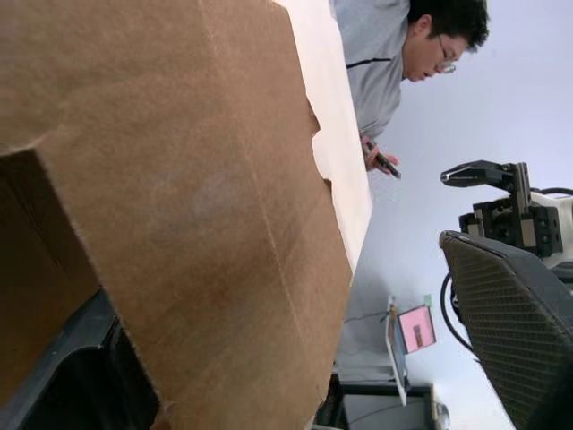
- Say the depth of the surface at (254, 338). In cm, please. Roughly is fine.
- The range from the camera to the surface at (254, 338) is 7 cm.
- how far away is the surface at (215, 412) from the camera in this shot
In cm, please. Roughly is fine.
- From the viewpoint of this photo, the surface at (215, 412) is 6 cm away.
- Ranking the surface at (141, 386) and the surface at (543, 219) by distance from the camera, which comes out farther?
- Between the surface at (543, 219) and the surface at (141, 386), the one that lies farther from the camera is the surface at (543, 219).
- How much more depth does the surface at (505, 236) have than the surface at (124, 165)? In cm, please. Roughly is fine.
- The extra depth of the surface at (505, 236) over the surface at (124, 165) is 27 cm.
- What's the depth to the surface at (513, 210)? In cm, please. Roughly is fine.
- The surface at (513, 210) sits 32 cm from the camera.
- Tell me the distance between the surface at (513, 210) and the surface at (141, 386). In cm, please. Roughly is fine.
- The actual distance between the surface at (513, 210) and the surface at (141, 386) is close to 35 cm.
